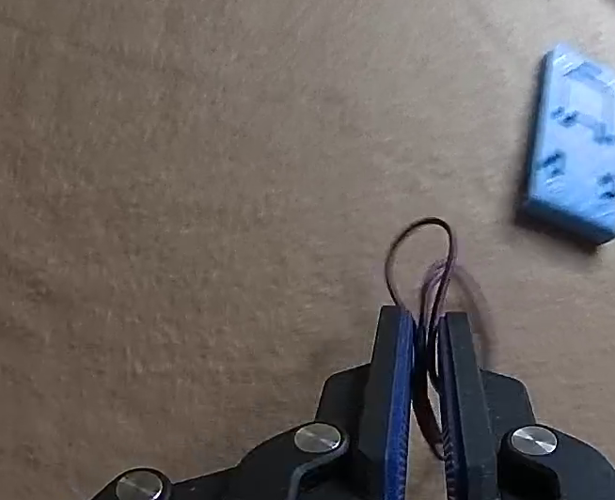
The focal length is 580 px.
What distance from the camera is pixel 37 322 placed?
15.2 cm

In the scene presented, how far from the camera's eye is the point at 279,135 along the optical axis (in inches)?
7.08

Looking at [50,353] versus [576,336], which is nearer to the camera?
[50,353]

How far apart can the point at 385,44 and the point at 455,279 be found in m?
0.087

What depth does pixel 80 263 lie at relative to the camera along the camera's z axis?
0.159m

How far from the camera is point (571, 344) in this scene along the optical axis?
173 mm

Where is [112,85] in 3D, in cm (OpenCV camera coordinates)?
(-6.5, -5.0, 17.6)

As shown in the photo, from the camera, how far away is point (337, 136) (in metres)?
0.183

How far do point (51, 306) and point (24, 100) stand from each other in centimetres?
6.7

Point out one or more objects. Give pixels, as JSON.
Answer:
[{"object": "purple rubber band", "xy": [433, 260]}]

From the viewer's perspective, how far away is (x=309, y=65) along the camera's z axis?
0.620 ft

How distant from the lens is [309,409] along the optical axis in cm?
15.7

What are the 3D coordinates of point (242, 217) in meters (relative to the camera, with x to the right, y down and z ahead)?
(-0.019, -0.009, 0.170)

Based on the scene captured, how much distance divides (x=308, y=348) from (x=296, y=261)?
25mm

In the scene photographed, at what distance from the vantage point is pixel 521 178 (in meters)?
0.189

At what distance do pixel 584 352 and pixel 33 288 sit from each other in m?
0.171

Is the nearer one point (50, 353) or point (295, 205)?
point (50, 353)
